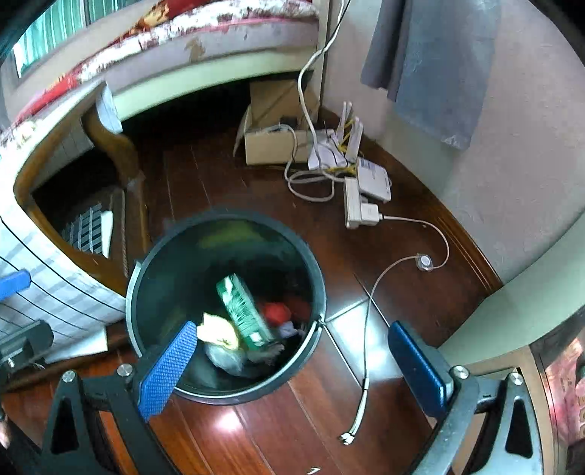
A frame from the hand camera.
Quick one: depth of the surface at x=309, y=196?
0.652 m.
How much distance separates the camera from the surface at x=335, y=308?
0.473 m.
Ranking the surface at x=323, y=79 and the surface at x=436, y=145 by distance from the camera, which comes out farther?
The surface at x=323, y=79.
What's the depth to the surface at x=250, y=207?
0.631 m.
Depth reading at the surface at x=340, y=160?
0.688 m.
